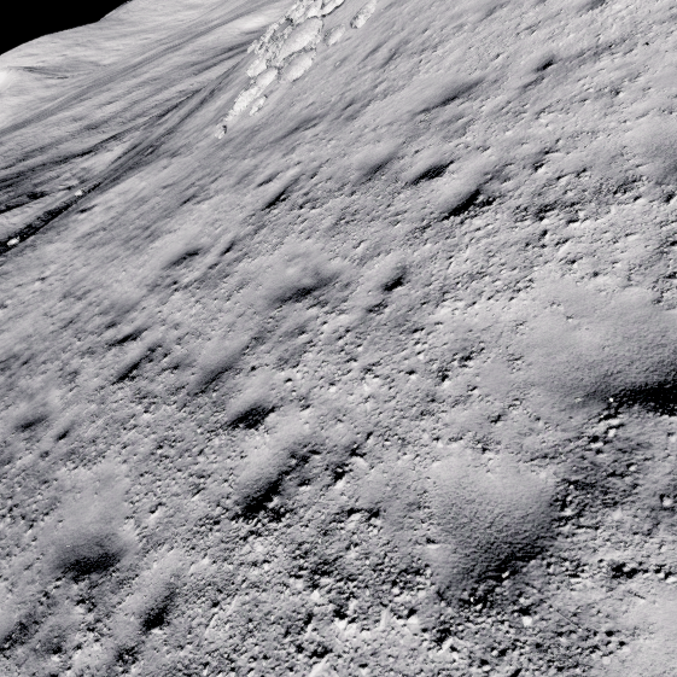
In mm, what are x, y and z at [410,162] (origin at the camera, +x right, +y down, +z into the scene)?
(1123, -2694, 6054)

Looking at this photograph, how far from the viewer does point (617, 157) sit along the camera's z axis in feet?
13.5

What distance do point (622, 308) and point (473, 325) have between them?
47.4 inches

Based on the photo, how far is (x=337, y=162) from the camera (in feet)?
23.9

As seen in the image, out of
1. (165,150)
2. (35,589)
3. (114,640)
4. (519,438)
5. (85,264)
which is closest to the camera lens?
(519,438)

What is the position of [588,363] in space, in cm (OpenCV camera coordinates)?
(201, 21, 303)

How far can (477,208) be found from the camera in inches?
185

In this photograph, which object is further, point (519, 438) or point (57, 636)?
point (57, 636)

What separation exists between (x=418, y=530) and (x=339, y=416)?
1358mm

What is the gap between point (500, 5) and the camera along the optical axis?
733 centimetres

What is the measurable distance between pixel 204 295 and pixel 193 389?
214cm

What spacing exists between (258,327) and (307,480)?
2573 mm

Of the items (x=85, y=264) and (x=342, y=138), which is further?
(x=85, y=264)

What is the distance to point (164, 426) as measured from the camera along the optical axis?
522 centimetres

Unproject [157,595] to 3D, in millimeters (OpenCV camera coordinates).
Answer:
(-1743, 2487, 3661)

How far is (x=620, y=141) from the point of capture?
13.8 feet

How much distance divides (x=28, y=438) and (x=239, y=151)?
8421 millimetres

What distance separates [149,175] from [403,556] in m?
16.3

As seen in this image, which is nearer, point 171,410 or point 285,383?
point 285,383

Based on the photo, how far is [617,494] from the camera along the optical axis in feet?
7.98

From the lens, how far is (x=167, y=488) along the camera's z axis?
448 centimetres

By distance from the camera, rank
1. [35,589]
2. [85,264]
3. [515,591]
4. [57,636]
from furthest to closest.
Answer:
[85,264] → [35,589] → [57,636] → [515,591]

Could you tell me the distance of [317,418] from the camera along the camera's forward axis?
4.03m
